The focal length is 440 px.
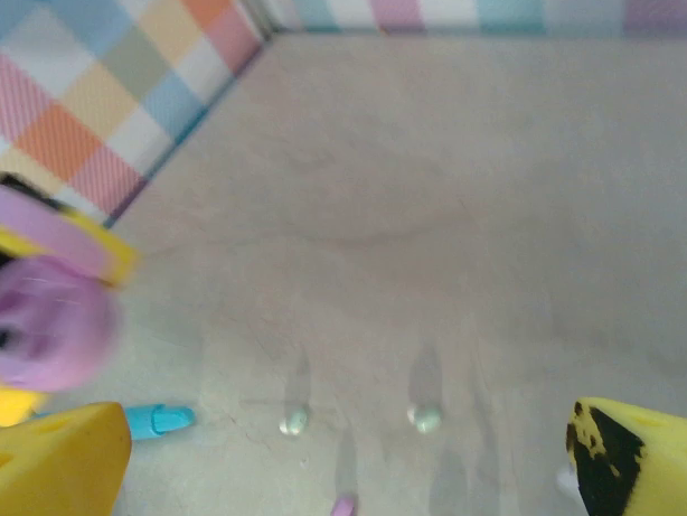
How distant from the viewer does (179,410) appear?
0.430 meters

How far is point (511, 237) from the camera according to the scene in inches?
15.79

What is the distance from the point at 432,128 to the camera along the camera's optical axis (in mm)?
518

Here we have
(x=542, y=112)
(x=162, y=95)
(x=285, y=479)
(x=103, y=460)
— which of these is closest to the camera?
(x=103, y=460)

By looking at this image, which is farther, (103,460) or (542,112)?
(542,112)

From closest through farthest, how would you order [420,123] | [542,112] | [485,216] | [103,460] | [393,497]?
[103,460] → [393,497] → [485,216] → [542,112] → [420,123]

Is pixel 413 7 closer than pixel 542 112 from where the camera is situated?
No

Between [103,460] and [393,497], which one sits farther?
[393,497]

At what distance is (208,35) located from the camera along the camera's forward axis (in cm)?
78.0

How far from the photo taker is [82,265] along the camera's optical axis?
0.489ft

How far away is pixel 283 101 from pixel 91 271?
1.928ft

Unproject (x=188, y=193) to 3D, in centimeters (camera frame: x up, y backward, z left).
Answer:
(9.8, -65.8, 23.3)

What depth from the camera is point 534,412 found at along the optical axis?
32.1cm

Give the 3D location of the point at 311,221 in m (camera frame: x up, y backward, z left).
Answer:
(0.044, -0.519, 0.038)

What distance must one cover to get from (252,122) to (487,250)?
1.461 ft

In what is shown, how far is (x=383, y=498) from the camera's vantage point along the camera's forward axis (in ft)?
1.086

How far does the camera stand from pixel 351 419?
0.374 metres

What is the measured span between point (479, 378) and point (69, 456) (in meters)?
0.321

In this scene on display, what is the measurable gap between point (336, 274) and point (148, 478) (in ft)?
0.894

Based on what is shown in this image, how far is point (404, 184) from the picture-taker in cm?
49.0

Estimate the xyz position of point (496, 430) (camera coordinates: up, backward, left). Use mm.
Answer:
(-127, -324, -113)

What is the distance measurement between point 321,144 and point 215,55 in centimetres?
37.1

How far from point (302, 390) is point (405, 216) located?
0.669 feet
